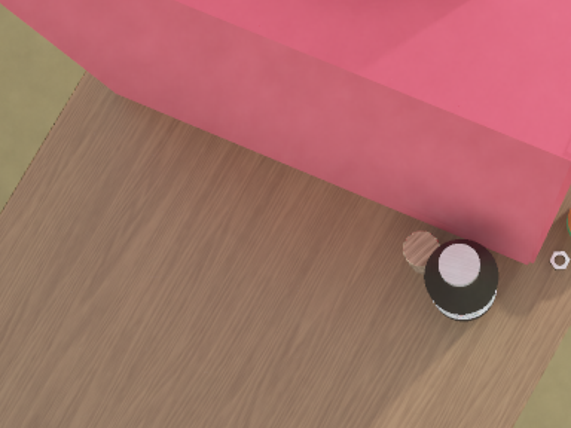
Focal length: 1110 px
Question: Order pixel <501, 263> and pixel <522, 12> by distance to the camera: which is closest?
A. pixel <501, 263> B. pixel <522, 12>
Answer: B

Question: Compared with pixel <506, 235>, is pixel <180, 115> closer to the camera?
A. No B. Yes
Answer: A

Question: I need to know: is the cylinder @ <420, 248> over 600 millimetres from the camera?
A. No B. Yes
Answer: B

